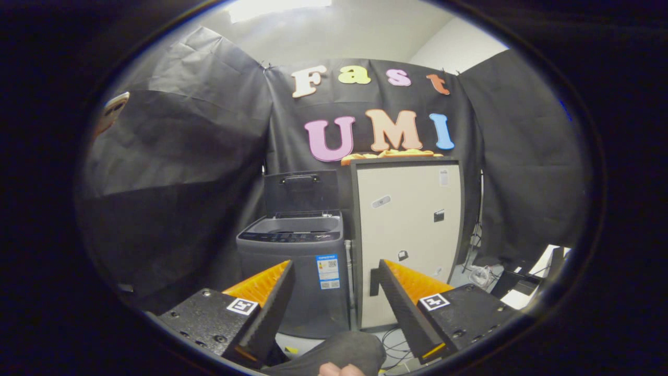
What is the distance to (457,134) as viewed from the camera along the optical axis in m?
0.88

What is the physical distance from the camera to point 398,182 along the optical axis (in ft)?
1.38

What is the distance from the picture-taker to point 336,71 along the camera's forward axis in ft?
2.99

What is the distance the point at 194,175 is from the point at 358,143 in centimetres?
82.5

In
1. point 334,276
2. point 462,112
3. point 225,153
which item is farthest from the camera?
point 462,112

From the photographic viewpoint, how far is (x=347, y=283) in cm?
46.2

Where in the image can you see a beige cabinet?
(409, 235)

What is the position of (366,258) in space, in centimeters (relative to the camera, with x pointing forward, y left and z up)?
(44.0, -7.9, -20.1)

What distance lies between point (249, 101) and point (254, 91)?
0.11 m

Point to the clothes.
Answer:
(389, 154)

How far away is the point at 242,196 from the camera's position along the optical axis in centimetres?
75.2

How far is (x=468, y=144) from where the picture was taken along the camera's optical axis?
2.877ft

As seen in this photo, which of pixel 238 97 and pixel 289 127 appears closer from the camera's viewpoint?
pixel 238 97

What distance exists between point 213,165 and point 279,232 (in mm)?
432

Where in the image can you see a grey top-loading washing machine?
[295,271]

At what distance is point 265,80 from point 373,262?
1.32 meters

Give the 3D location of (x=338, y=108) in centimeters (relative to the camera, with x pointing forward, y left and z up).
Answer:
(92.5, -0.5, 60.8)

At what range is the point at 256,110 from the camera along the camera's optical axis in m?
0.76

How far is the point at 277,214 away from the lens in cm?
74.4

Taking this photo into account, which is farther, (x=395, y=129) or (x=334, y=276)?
(x=395, y=129)
